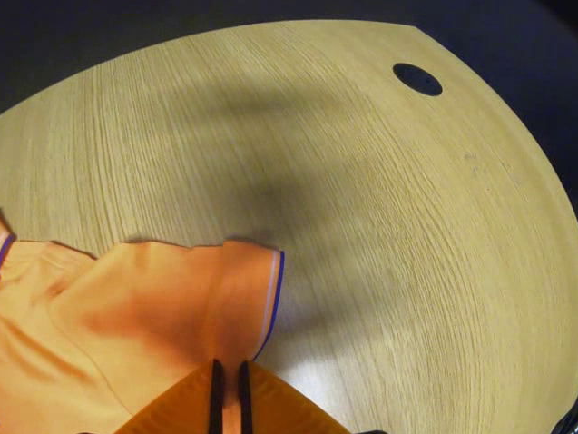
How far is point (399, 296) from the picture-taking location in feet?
0.549

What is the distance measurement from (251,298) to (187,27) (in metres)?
0.293

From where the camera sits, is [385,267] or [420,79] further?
[420,79]

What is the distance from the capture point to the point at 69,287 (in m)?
0.136

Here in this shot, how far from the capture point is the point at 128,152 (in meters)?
0.186

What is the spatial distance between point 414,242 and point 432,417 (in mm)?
139

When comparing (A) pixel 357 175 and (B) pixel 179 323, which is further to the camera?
(A) pixel 357 175

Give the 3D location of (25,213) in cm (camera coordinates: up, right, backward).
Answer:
(1.0, -19.7, -15.6)

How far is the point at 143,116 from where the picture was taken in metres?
0.200

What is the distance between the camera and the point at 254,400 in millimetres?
95

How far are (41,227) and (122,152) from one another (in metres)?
0.089

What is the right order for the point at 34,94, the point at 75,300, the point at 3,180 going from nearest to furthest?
the point at 75,300 < the point at 3,180 < the point at 34,94

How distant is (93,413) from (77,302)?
8.2 cm

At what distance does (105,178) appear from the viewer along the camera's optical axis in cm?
17.5

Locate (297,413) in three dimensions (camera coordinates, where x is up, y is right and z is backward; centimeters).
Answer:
(-8.3, 0.8, -8.8)

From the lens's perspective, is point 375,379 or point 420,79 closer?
point 375,379

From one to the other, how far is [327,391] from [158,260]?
0.438 ft

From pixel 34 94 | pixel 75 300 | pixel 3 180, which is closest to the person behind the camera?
pixel 75 300

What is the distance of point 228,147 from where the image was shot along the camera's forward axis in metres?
0.193

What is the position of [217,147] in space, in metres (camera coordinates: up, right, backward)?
(0.055, -0.047, -0.192)

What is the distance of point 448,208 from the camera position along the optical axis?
0.195 metres

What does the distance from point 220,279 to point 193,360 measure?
5.3 cm

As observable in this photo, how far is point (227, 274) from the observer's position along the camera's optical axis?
0.153 m
